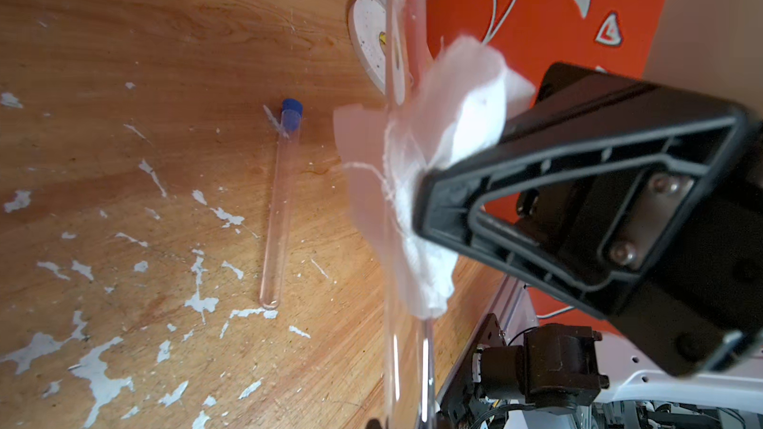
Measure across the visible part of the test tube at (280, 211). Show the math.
Actual size ≈ 15.8 cm
Edge pixels: (269, 309), (293, 99)
Apparent size = sqrt((293 - 269)^2 + (309 - 99)^2) = 211 px
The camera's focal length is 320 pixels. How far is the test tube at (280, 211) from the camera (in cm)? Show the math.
Distance = focal length * actual size / apparent size = 320 * 15.8 / 211 = 24.0 cm
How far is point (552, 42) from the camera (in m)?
0.534
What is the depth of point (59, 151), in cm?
15.3
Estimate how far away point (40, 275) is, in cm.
14.0
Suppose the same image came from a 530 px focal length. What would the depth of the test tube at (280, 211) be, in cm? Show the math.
Distance = focal length * actual size / apparent size = 530 * 15.8 / 211 = 39.7 cm
